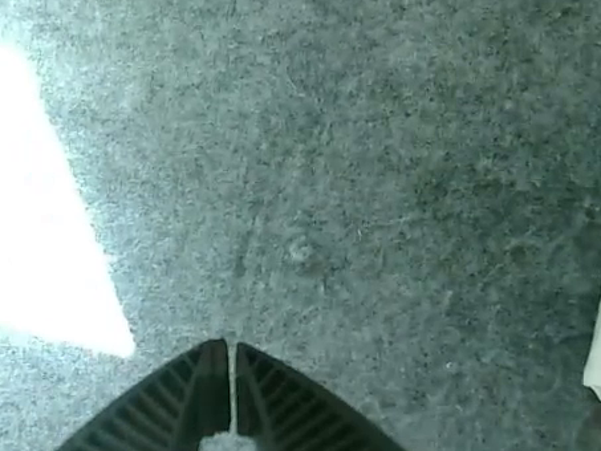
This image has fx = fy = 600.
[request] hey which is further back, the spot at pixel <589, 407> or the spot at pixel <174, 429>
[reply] spot at pixel <589, 407>
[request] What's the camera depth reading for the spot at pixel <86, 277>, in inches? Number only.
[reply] 10.6
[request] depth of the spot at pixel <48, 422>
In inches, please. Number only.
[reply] 10.4
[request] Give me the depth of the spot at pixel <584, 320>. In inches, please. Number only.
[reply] 10.4
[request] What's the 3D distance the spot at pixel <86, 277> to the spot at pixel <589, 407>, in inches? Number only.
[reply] 9.0
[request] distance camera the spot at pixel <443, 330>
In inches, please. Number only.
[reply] 10.4
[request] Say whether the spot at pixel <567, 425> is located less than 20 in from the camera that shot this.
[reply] Yes.
